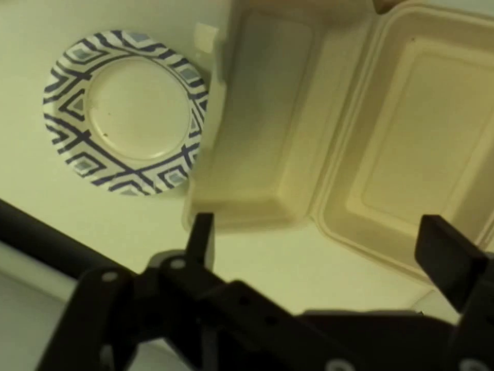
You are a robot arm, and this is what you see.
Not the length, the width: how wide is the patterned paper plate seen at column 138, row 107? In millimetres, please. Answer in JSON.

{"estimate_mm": 145}

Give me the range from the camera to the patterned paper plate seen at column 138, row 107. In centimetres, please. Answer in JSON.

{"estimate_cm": 36.5}

